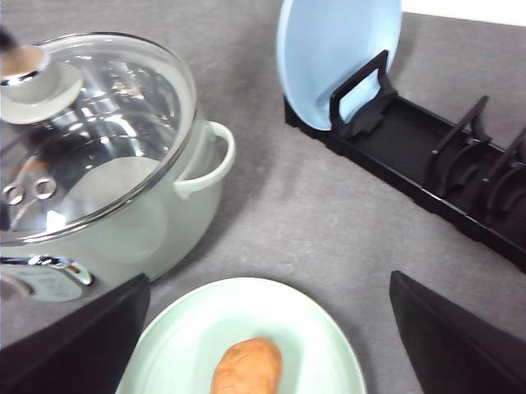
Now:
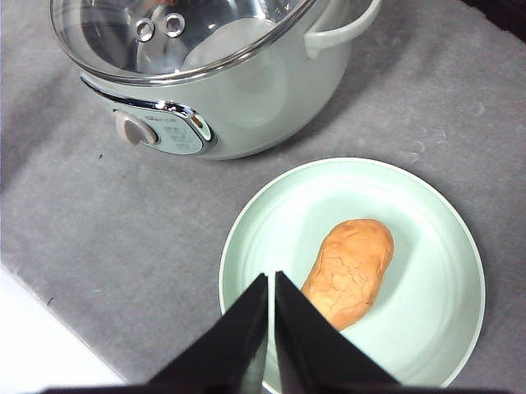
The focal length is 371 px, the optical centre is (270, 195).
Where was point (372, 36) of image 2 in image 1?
[240, 167]
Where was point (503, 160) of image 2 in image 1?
[359, 261]
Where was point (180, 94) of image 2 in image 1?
[56, 247]
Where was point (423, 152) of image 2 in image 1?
[296, 262]
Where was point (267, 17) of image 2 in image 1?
[145, 155]
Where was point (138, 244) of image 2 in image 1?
out of view
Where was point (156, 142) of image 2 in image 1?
[30, 294]
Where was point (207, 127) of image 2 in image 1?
[86, 272]
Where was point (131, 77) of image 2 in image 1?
[2, 238]
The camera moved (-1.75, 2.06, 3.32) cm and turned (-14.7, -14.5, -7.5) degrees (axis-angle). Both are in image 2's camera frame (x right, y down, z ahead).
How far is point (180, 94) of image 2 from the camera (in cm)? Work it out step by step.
Match in image 1: (56, 247)
Lens distortion: small
Corrected for the turn = (56, 247) rotated by (14.7, 14.5, 7.5) degrees = (168, 131)
Parallax in y = 131 - 94 = 37 px
Pixels from centre = 131 - 195 = -64 px
Depth = (focal length · move down - pixels from centre · move ahead) / parallax = (371 · 2.06 - (-64) · 3.32) / 37 = (764.26 - (-212.48)) / 37 = 976.74 / 37 = 26.4 cm
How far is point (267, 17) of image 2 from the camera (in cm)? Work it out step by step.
Match in image 1: (145, 155)
Lens distortion: small
Corrected for the turn = (145, 155) rotated by (14.7, 14.5, 7.5) degrees = (251, 48)
Parallax in y = 48 - 17 = 31 px
Pixels from centre = 48 - 195 = -147 px
Depth = (focal length · move down - pixels from centre · move ahead) / parallax = (371 · 2.06 - (-147) · 3.32) / 31 = (764.26 - (-488.04)) / 31 = 1252.3 / 31 = 40.4 cm
